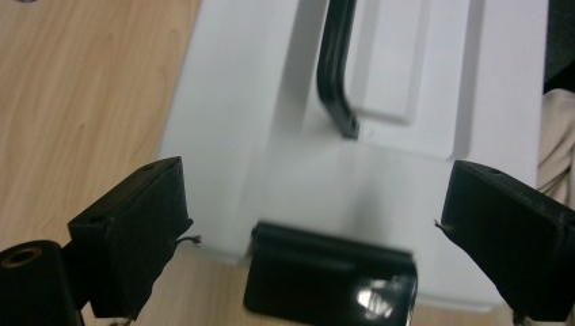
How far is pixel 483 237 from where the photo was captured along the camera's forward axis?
8.1 centimetres

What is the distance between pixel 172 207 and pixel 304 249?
59 millimetres

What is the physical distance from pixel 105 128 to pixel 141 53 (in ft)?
0.28

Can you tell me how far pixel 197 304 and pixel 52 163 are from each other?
0.635 feet

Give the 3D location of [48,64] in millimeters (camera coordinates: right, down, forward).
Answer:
(-245, -101, 299)

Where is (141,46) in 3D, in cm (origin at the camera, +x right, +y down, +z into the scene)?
(-15.1, -12.0, 30.2)

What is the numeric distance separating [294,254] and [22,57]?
0.36 m

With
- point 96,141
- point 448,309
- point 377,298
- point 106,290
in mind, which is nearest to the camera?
point 106,290

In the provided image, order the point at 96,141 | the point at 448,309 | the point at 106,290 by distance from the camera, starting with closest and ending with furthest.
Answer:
the point at 106,290, the point at 448,309, the point at 96,141

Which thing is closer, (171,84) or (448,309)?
(448,309)

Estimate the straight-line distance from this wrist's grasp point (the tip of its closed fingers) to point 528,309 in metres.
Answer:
0.07

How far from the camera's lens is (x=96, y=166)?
28.0 centimetres

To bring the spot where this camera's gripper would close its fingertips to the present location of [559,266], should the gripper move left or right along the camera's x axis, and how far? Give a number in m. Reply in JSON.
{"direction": "right", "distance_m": 0.048}

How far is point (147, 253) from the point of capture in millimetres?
75

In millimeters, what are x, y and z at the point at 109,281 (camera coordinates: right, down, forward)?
(-39, 26, 64)

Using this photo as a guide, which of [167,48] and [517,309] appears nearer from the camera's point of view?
[517,309]

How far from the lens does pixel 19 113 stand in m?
0.29

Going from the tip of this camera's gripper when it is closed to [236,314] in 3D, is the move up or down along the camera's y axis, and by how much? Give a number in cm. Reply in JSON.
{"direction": "down", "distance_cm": 12.5}

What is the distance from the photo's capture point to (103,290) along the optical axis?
0.06m

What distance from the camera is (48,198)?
275mm

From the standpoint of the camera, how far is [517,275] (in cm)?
7.1

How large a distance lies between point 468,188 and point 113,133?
302mm

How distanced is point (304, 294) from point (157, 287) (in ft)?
0.64

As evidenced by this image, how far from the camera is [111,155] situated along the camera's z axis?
28.2 centimetres

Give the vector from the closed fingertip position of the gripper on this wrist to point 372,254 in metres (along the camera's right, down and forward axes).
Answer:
(0.026, 0.031, 0.009)

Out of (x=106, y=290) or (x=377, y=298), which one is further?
(x=377, y=298)

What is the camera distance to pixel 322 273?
12.0 centimetres
